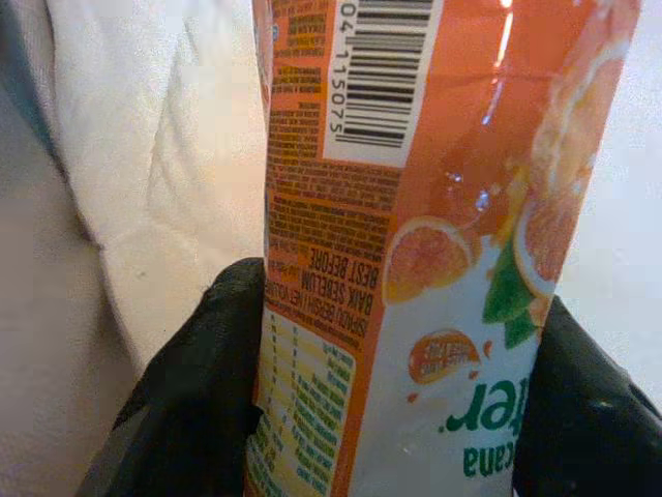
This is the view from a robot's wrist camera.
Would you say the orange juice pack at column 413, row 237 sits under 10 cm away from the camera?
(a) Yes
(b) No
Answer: a
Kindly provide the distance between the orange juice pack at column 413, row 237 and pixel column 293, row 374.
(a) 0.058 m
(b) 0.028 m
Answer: b
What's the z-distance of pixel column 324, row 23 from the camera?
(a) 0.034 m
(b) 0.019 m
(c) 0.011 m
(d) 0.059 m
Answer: d
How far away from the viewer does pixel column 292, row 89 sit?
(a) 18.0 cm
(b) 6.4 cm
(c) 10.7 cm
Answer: b
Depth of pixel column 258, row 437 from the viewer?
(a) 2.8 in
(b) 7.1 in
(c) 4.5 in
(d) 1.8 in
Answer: a
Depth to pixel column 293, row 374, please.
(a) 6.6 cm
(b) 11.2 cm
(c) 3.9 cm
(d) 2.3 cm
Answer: a
